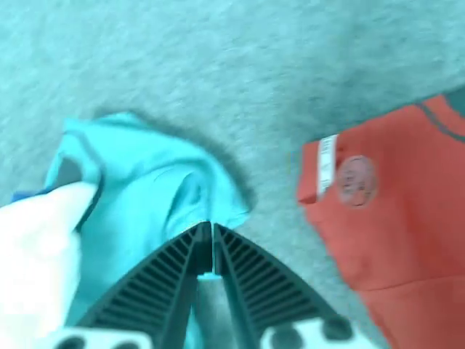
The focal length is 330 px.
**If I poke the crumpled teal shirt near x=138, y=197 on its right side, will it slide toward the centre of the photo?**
No.

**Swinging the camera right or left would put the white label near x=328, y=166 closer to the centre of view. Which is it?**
Right.

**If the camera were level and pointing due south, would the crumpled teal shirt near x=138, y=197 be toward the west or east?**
East.

